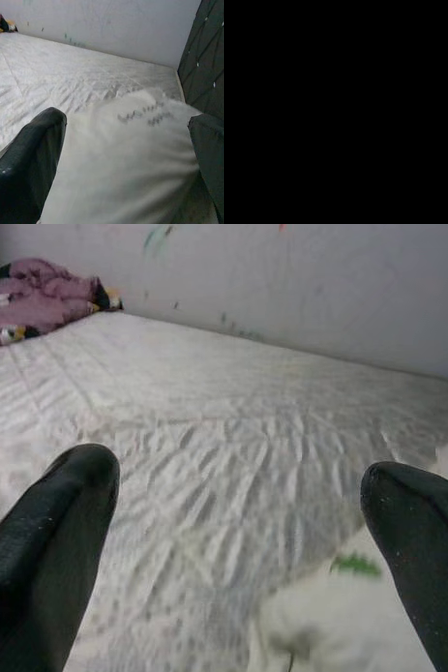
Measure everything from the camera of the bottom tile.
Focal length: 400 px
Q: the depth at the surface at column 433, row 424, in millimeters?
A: About 997 millimeters.
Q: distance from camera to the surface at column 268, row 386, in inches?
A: 41.3 inches, roughly.
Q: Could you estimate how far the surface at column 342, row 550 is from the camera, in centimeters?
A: Somewhere near 38.7 centimeters.
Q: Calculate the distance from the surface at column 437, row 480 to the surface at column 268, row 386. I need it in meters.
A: roughly 0.982 meters
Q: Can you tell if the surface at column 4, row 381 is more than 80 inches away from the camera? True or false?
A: False.
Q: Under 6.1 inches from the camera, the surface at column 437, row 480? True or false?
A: True.
